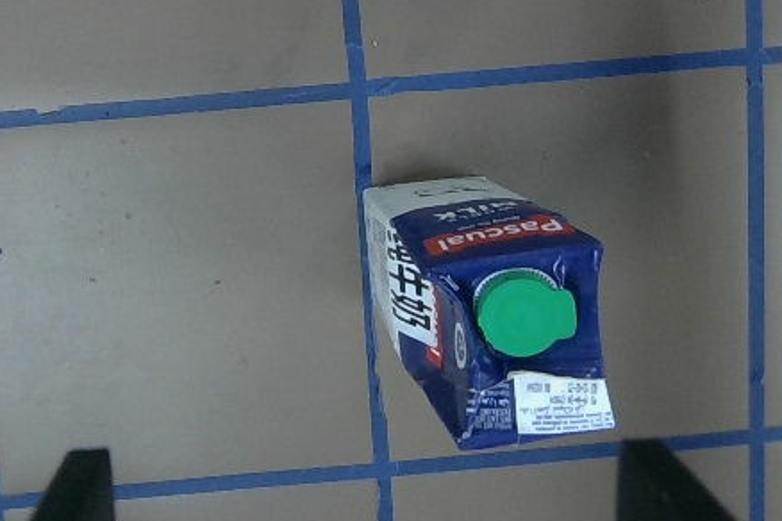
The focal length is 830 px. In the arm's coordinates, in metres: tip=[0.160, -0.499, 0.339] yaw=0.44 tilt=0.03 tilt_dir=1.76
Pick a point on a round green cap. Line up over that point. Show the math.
Round green cap: pixel (527, 313)
Where the gripper would land: (316, 222)
Offset right in the picture: about 0.074 m
Offset up in the picture: about -0.009 m
Picture right, in the arm's axes = (cos(yaw), sin(yaw)) = (cos(0.44), sin(0.44)) = (0.905, 0.426)
Picture up, in the arm's axes = (-sin(yaw), cos(yaw)) = (-0.426, 0.905)
Move = offset right * picture right + offset up * picture up = 0.074 * (0.905, 0.426) + (-0.009) * (-0.426, 0.905) = (0.071, 0.023) m
Target = tip + move = (0.160, -0.499) + (0.071, 0.023) = (0.231, -0.476) m
Distance to move = sqrt(0.071^2 + 0.023^2) = 0.075 m
Lined up before moving (within 0.02 m)? 0.075 >= 0.02, so no
